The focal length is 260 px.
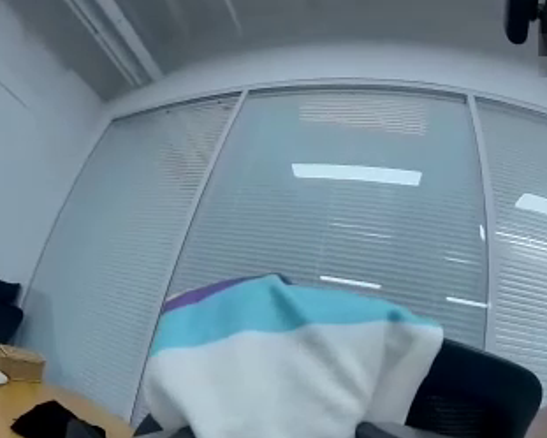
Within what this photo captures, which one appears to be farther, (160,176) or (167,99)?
(167,99)

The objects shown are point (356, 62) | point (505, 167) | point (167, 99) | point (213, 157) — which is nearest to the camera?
point (505, 167)

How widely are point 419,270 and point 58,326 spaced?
1.541 metres

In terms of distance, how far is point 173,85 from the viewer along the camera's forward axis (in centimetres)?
176.7

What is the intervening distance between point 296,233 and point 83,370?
1.037m

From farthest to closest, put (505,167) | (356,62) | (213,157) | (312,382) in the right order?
(356,62) → (213,157) → (505,167) → (312,382)

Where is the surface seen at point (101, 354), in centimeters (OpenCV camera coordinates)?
(-70.6, 50.4, 85.7)

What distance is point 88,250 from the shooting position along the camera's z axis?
1176mm

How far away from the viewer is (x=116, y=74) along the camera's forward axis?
2028 mm

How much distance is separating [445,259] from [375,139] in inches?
21.89

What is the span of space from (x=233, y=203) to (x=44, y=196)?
1338 millimetres

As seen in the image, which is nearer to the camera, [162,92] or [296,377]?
[296,377]

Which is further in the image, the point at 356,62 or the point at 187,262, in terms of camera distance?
the point at 356,62

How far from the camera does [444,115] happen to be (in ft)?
3.516

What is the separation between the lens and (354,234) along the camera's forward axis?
86.1 cm

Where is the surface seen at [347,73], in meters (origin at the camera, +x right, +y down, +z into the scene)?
(0.366, -0.761, 1.340)

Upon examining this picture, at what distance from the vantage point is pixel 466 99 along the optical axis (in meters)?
1.085

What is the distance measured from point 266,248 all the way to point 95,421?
2.692 feet

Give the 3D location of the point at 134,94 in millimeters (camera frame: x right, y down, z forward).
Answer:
(-1018, -988, 1905)

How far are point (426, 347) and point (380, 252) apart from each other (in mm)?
774

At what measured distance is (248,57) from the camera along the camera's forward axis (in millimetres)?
1683

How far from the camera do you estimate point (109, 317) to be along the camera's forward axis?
0.935 m

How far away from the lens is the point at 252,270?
2.884 feet
